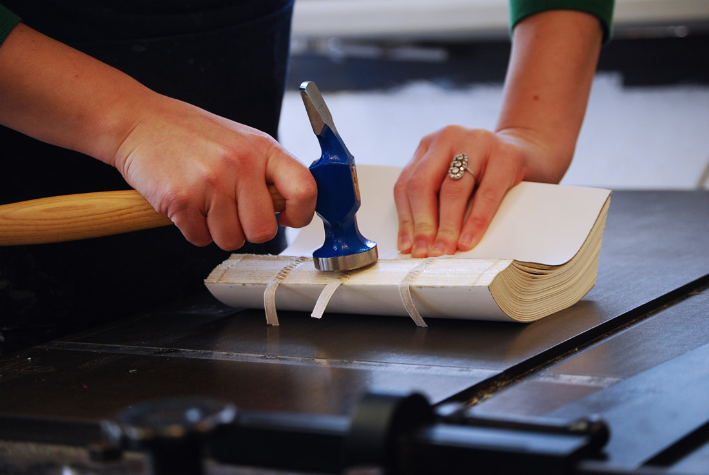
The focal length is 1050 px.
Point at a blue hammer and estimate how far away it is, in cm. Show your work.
Location: (336, 193)
Edges: (313, 82), (349, 270)
Span in pixels = √((349 - 313)² + (270 - 82)²) = 191 px
Real span ≈ 10.3 cm
Distance from the camera = focal length × real span / span in pixels = 1050 × 10.3 / 191 = 56.6 cm
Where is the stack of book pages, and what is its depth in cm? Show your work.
Location: (443, 288)
Edges: (207, 288), (599, 245)
Span in pixels = √((599 - 207)² + (288 - 245)²) = 394 px
Real span ≈ 21.7 cm
Distance from the camera = focal length × real span / span in pixels = 1050 × 21.7 / 394 = 57.8 cm
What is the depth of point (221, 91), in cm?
67.6
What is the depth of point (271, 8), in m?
0.69
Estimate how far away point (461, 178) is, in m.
0.64
